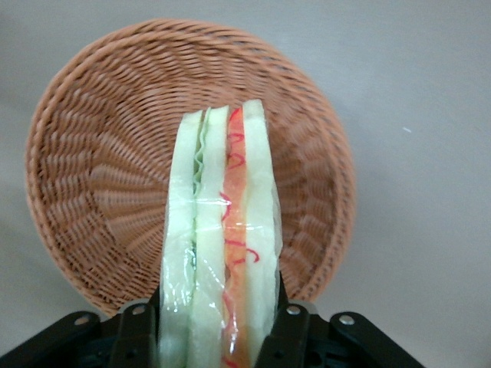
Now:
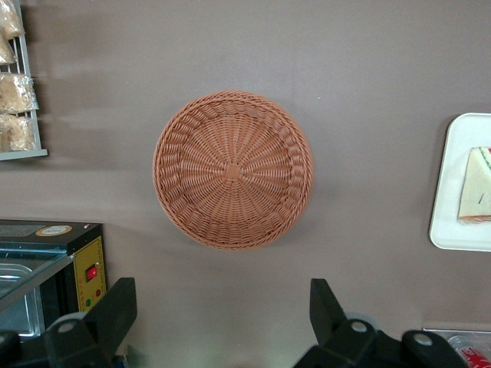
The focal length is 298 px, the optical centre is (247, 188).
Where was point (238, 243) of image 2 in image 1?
hidden
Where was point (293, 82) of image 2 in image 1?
[376, 78]
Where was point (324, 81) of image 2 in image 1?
[434, 104]
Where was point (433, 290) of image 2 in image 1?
out of view
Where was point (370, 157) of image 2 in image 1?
[437, 268]
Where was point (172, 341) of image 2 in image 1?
out of view
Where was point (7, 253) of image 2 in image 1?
out of view
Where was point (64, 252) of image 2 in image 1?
out of view
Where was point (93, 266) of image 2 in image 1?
out of view
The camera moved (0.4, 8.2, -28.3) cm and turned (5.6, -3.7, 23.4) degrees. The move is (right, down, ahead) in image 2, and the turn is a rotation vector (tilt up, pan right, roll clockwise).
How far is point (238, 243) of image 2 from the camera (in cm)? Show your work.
Same point in image 1: hidden, so can't triangulate
Depth by eye ≈ 57.1 cm
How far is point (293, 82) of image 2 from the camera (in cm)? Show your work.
Same point in image 1: (376, 78)
Lens distortion: small
Corrected for the turn = (376, 78) rotated by (-5.6, 3.7, -23.4) degrees = (345, 62)
Disparity in x = 345 - 293 = 52 px
Pixels from centre = 345 - 247 = 98 px
Depth = (focal length · move right - pixels from centre · move ahead) / disparity = (298 · 0.4 - 98 · (-28.3)) / 52 = (119.2 - (-2773.4)) / 52 = 2892.6 / 52 = 55.6 cm
